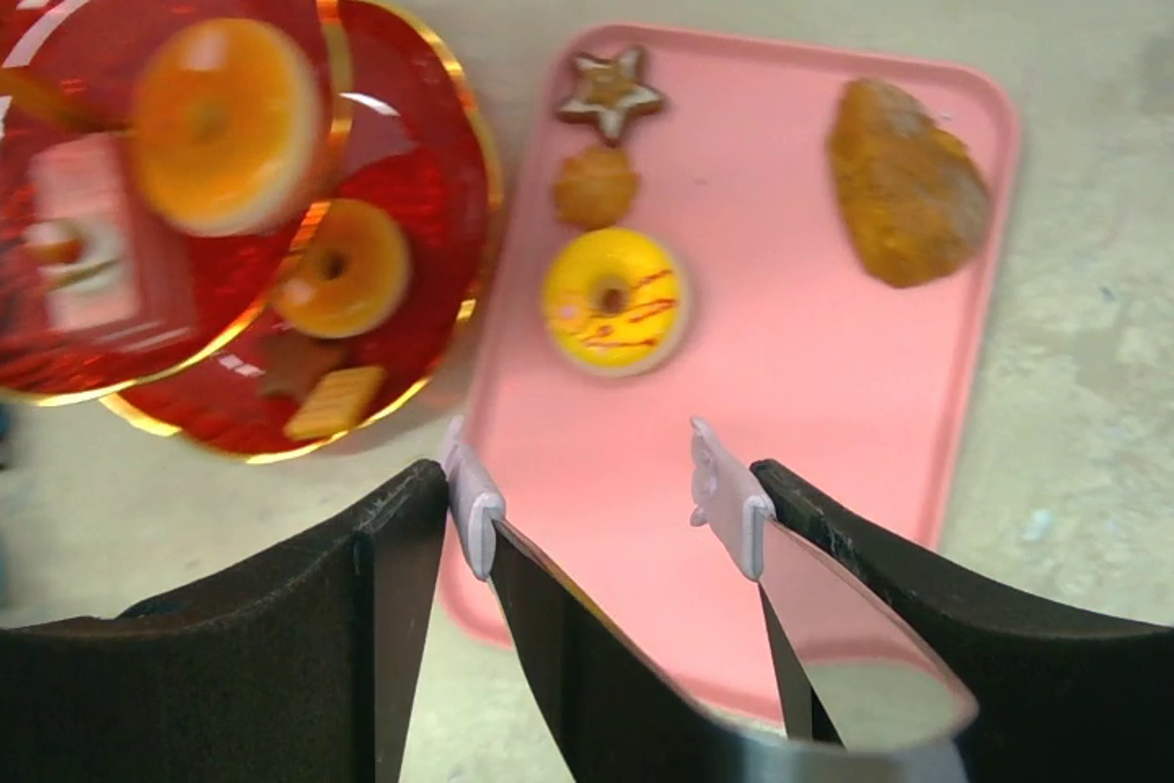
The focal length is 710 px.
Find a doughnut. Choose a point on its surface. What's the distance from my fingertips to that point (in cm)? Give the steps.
Where the fingertips would meet: at (595, 475), depth ≈ 15.0 cm
Doughnut: at (617, 292), depth ≈ 32.1 cm
Forward = object depth - fingertip depth = 32.1 - 15.0 = 17.1 cm
Right of the fingertips ≈ 0.8 cm
Down from the fingertips ≈ -6.5 cm
Total distance = sqrt(forward^2 + right^2 + down^2) = sqrt(17.1^2 + 0.8^2 + (-6.5)^2) = 18.3 cm
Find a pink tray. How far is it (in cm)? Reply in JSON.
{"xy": [822, 366], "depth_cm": 32.7}
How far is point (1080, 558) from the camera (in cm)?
30.7
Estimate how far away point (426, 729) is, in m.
0.35
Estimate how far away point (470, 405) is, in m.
0.35
